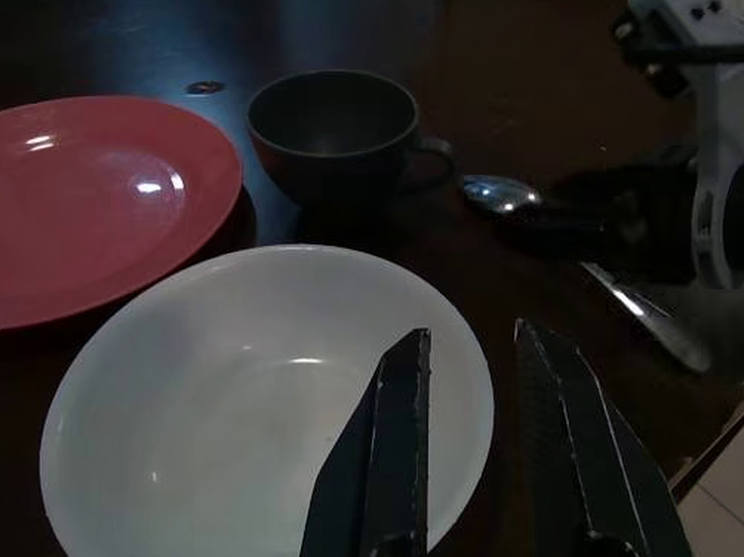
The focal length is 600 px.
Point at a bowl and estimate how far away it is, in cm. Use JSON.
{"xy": [197, 417], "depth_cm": 25.7}
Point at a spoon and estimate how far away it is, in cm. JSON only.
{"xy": [494, 194], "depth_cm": 38.3}
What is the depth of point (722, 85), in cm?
22.6
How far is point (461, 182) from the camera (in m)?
0.405
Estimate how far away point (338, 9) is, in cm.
61.2
